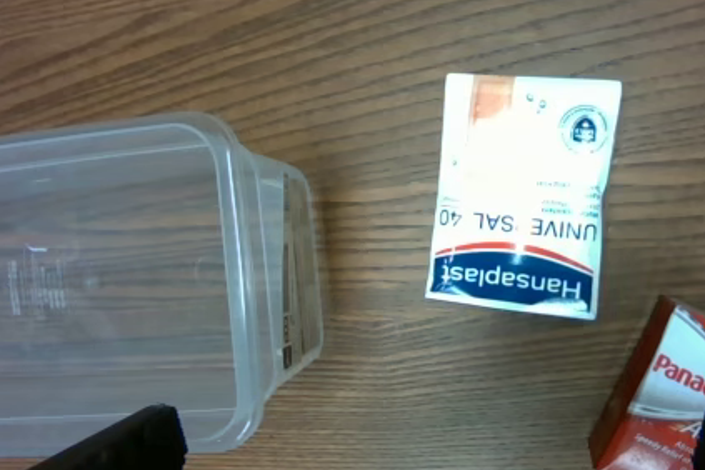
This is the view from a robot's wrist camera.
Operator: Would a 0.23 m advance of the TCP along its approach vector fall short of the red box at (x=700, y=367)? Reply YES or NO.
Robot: NO
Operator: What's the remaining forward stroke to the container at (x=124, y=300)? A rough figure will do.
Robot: 21 cm
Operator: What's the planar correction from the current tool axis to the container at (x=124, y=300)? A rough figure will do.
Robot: Left 19 cm, down 10 cm
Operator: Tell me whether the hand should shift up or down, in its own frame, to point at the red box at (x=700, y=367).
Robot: Down
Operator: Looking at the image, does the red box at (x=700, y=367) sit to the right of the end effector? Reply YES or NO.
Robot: YES
